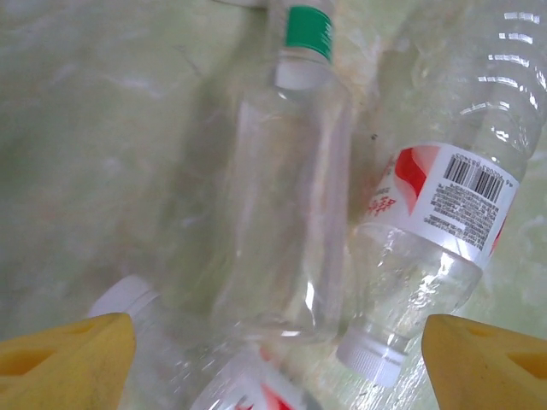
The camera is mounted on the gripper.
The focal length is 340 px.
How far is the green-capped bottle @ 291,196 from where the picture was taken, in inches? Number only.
8.5
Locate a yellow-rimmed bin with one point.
Not in the image.
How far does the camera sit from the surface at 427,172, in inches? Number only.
6.4
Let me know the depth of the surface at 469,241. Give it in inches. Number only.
6.1
